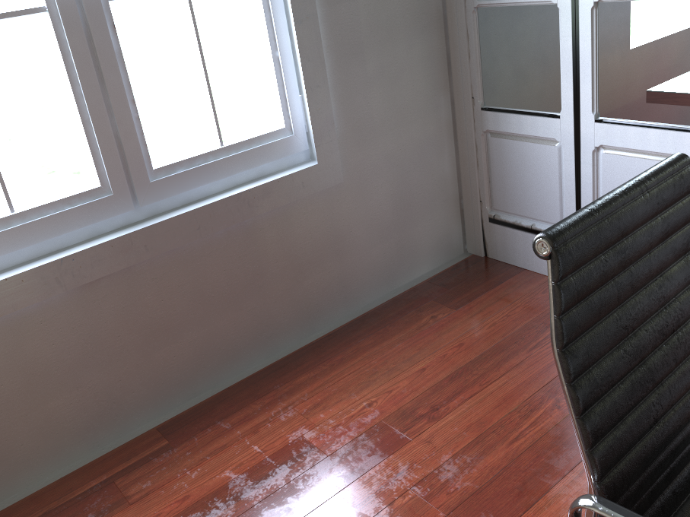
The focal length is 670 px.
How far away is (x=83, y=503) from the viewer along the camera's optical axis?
210 cm

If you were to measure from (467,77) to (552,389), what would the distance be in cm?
137

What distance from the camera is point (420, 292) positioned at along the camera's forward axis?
2.99 m

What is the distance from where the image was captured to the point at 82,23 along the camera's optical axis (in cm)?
204

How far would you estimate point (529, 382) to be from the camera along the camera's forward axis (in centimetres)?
231

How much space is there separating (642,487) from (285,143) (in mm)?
1853

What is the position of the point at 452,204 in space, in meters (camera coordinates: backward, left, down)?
(-3.17, -0.51, -0.26)

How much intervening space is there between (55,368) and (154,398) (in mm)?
381

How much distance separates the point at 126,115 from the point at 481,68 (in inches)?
58.2

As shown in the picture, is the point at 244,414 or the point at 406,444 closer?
the point at 406,444

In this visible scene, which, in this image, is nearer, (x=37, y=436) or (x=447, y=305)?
(x=37, y=436)

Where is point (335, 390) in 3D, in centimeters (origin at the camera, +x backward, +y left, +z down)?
(-243, 4, 47)

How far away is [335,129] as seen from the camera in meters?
2.64

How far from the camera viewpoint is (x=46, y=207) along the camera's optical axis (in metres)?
2.12

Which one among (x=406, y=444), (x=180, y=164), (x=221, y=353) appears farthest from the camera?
(x=221, y=353)

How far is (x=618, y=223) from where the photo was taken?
1.03 meters

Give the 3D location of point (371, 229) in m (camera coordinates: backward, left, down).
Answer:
(-2.89, -0.11, -0.12)

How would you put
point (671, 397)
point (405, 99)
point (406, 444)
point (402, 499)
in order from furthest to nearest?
point (405, 99)
point (406, 444)
point (402, 499)
point (671, 397)

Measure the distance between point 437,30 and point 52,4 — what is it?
61.1 inches

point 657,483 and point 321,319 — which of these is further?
point 321,319

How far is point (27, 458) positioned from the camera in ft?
7.24

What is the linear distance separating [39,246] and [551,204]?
195 centimetres

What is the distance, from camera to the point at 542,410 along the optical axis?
2.17m
